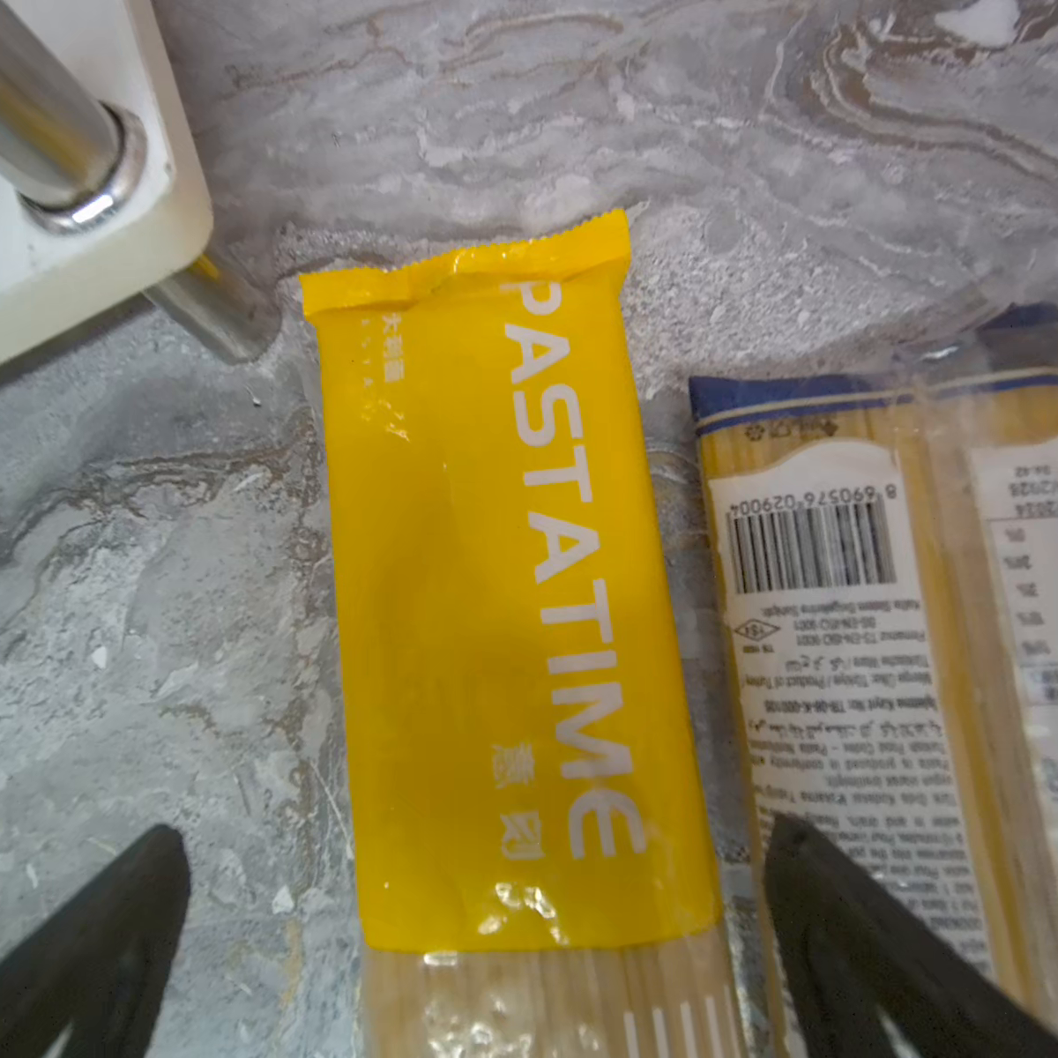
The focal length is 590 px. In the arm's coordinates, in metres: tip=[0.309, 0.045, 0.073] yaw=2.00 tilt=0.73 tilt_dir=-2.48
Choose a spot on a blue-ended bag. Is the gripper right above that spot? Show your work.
Blue-ended bag: at (949, 641)
Where the gripper would land: (494, 809)
Offset right in the image ≈ 0.094 m
Offset up in the image ≈ 0.032 m
Image right, in the arm's axes = (cos(yaw), sin(yaw)) = (cos(2.00), sin(2.00)) = (-0.416, 0.909)
Image up, in the arm's axes = (-sin(yaw), cos(yaw)) = (-0.909, -0.416)
Move = offset right × image right + offset up × image up = 0.094 × (-0.416, 0.909) + 0.032 × (-0.909, -0.416) = (-0.068, 0.072) m
Target = tip + move = (0.309, 0.045) + (-0.068, 0.072) = (0.241, 0.117) m
Distance to move = √((-0.068)² + 0.072²) = 0.099 m
Lined up (within 0.02 m)? 0.099 ≥ 0.02, so no
